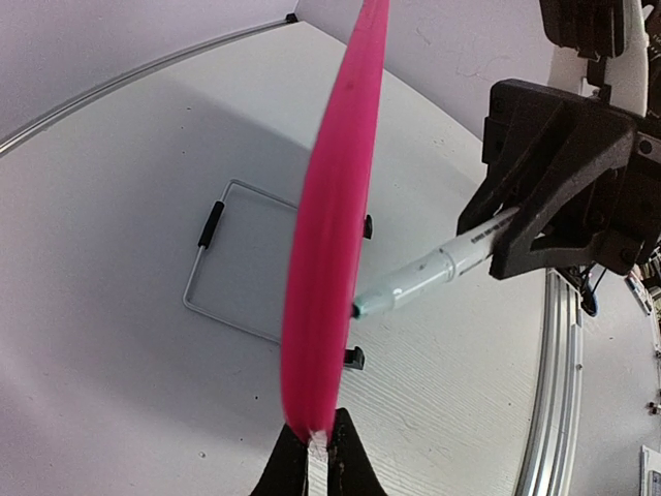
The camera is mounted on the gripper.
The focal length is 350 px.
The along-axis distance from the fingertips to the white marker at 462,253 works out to 15 mm.
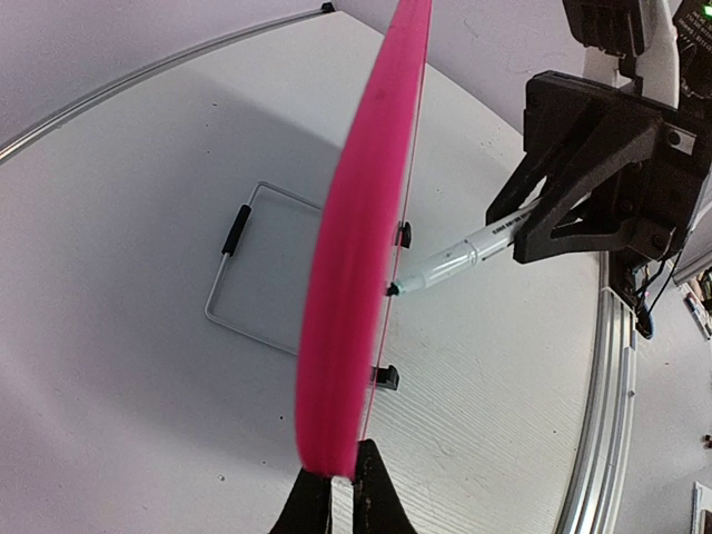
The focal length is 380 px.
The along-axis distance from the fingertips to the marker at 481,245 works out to 47 mm.
